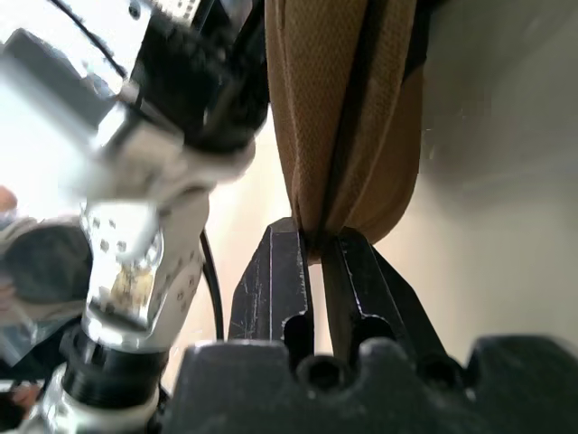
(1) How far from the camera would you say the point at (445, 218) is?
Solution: 15.1 centimetres
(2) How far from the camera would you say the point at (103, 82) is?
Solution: 9.3 centimetres
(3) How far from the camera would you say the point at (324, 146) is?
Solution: 7.0 centimetres
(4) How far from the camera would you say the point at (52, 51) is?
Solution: 9.1 centimetres
